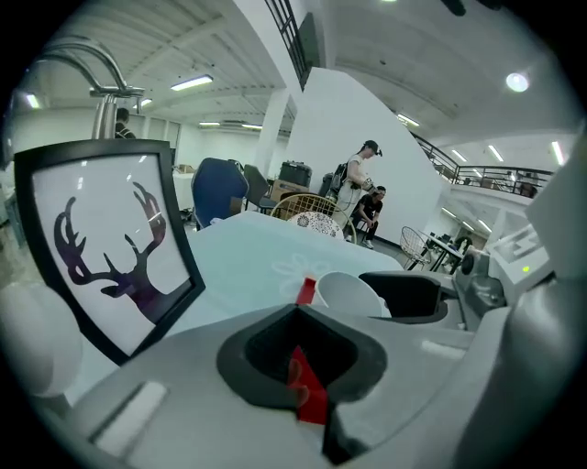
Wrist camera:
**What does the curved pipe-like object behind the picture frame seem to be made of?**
Shiny metal

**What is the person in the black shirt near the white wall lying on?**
They aren't lying down; they're sitting.

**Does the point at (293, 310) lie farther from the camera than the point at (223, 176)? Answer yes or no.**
no

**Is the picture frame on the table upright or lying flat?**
Upright

